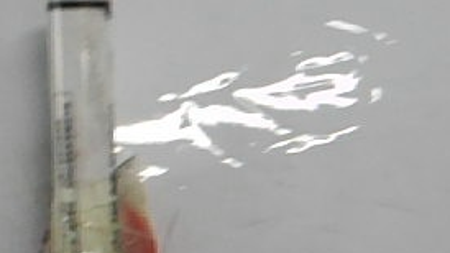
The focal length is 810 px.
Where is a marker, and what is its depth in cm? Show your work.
Position in the image: (82, 232)
Endpoints: (49, 243), (118, 240)
Apparent span = √((118 − 49)² + (243 − 240)²) = 69 px
Actual span ≈ 1.7 cm
Depth = focal length × actual span ÷ apparent span = 810 × 1.7 ÷ 69 = 20.0 cm
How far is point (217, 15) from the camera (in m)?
0.227
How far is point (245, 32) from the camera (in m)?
0.230
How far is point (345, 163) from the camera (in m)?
0.243
